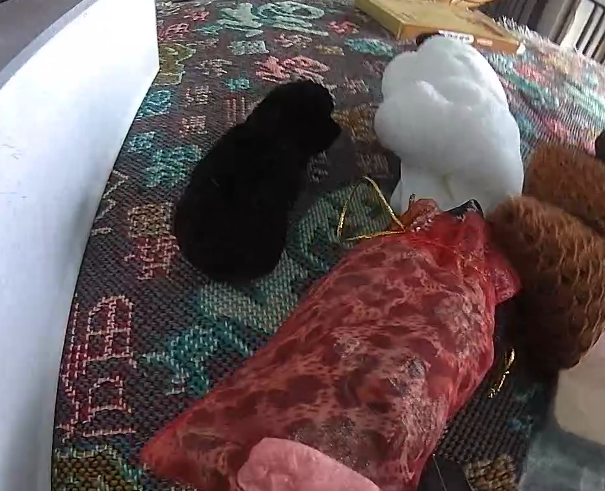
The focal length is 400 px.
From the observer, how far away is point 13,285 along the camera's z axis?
113 mm

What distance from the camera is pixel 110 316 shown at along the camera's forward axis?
0.160 m

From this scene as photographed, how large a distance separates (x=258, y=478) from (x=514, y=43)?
54.4cm

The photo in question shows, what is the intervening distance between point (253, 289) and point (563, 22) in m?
2.691

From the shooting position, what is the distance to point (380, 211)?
210 millimetres

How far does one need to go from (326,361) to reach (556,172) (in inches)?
6.00

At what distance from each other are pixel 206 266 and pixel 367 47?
1.005ft

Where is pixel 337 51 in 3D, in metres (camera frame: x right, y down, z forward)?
(0.028, -0.187, 0.349)

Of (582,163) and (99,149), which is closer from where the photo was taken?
(582,163)

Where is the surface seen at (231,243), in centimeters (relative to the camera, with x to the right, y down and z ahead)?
(-2.8, -0.1, 15.5)

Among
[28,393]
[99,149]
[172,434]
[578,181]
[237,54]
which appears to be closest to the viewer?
[172,434]

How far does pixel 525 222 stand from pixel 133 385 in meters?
0.160

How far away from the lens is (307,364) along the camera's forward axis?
93 millimetres

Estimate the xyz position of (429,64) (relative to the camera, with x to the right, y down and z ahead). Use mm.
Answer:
(69, -109, 209)

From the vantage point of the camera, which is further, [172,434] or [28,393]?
[28,393]

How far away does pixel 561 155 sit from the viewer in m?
0.170

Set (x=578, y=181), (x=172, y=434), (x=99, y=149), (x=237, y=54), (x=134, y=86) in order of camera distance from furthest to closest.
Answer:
(x=237, y=54)
(x=134, y=86)
(x=99, y=149)
(x=578, y=181)
(x=172, y=434)

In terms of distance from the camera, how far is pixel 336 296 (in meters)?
0.112

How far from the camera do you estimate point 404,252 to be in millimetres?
120

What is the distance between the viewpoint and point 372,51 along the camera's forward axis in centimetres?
35.8

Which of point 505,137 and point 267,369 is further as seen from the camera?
point 505,137

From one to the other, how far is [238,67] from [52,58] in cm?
19.9

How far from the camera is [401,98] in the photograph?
0.181m
